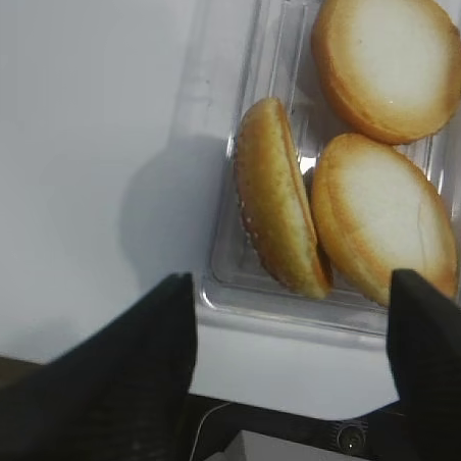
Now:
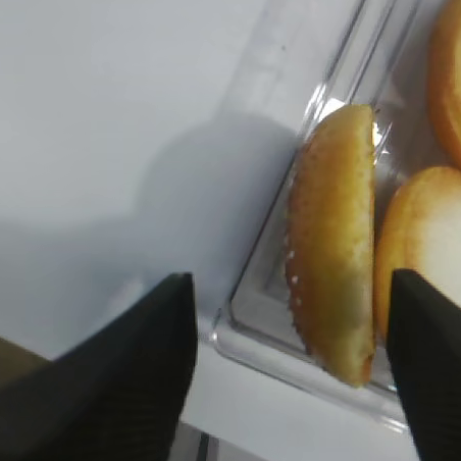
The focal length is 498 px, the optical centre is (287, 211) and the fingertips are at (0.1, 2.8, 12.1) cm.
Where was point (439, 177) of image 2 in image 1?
[345, 140]
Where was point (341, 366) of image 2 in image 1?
[302, 280]
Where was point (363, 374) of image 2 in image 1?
[322, 284]
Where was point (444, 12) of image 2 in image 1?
[315, 26]
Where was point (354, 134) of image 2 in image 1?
[265, 111]
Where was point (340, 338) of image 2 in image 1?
[298, 263]
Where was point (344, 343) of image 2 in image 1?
[302, 266]
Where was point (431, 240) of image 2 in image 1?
[349, 182]
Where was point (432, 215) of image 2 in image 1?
[345, 165]
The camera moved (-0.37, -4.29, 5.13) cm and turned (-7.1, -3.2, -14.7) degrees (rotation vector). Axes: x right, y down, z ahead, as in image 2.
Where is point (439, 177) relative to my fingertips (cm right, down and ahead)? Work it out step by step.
In image 1: (345, 140)
Lens distortion: small
Without the rotation = (345, 140) rotated by (7.1, 3.2, 14.7) degrees = (400, 97)
Disparity in y = 97 − 177 = -80 px
Pixels from centre = 97 − 211 = -114 px
Depth = (focal length × move down − pixels from centre × move ahead) / disparity = (498 × (-4.29) − (-114) × 5.13) / (-80) = (-2136.42 − (-584.82)) / (-80) = -1551.6 / (-80) = 19.4 cm
Right of the camera = (x − centre x) × depth / focal length = (439 − 287) × 19.4 / 498 = 5.9 cm
Down from the camera = (y − centre y) × depth / focal length = (177 − 211) × 19.4 / 498 = -1.3 cm
Offset = (right, down, depth) − fingertips = (5.9, -1.3, 19.4) − (0.1, 2.8, 12.1) = (5.8, -4.1, 7.3) cm
Is that point where the fingertips would close? no
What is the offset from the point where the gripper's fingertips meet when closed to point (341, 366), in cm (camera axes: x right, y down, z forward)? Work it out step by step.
In image 1: (302, 280)
Lens distortion: small
Without the rotation = (302, 280) rotated by (7.1, 3.2, 14.7) degrees = (319, 224)
Disparity in y = 224 − 366 = -142 px
Pixels from centre = 224 − 211 = 13 px
Depth = (focal length × move down − pixels from centre × move ahead) / disparity = (498 × (-4.29) − 13 × 5.13) / (-142) = (-2136.42 − 66.69) / (-142) = -2203.11 / (-142) = 15.5 cm
Right of the camera = (x − centre x) × depth / focal length = (341 − 287) × 15.5 / 498 = 1.7 cm
Down from the camera = (y − centre y) × depth / focal length = (366 − 211) × 15.5 / 498 = 4.8 cm
Offset = (right, down, depth) − fingertips = (1.7, 4.8, 15.5) − (0.1, 2.8, 12.1) = (1.6, 2.0, 3.4) cm
Is that point where the fingertips would close? no
